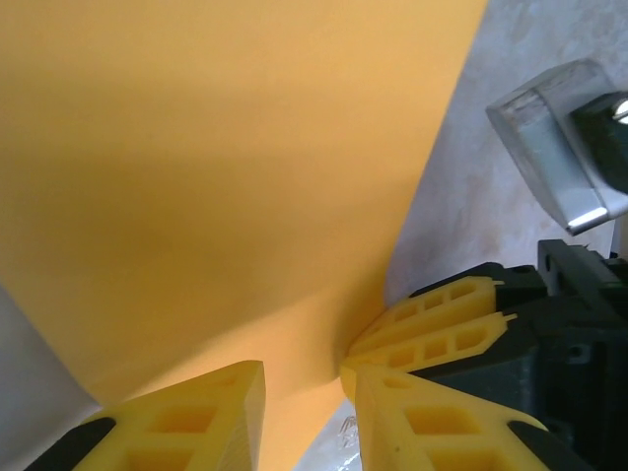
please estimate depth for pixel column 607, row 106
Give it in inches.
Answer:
3.4
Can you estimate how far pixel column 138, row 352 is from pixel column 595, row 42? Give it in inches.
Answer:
14.5
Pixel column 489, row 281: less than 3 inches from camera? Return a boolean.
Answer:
False
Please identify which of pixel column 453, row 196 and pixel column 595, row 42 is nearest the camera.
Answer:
pixel column 453, row 196
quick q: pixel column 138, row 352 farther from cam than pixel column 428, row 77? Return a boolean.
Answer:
False
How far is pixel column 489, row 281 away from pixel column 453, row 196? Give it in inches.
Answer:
2.6
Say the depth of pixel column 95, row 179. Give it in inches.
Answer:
3.3
